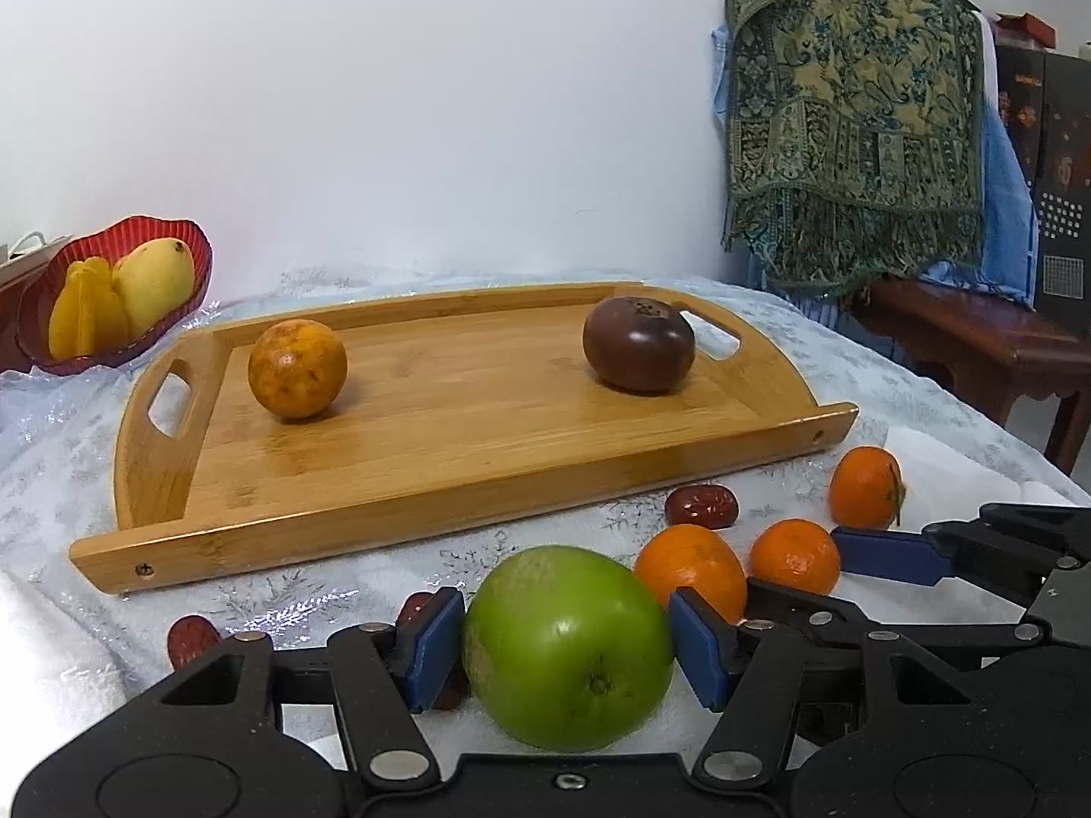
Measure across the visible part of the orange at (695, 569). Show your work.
Actual size: about 3.7 cm
Endpoints: (639, 556), (746, 581)
Size in pixels = sqrt((746 - 639)^2 + (581 - 556)^2) = 110 px
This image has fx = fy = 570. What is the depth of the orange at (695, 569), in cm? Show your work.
Depth = focal length * actual size / size in pixels = 570 * 3.7 / 110 = 19.2 cm
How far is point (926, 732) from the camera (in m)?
0.058
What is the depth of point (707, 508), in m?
0.227
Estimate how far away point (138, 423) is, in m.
0.210
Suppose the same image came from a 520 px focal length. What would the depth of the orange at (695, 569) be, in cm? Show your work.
Depth = focal length * actual size / size in pixels = 520 * 3.7 / 110 = 17.5 cm
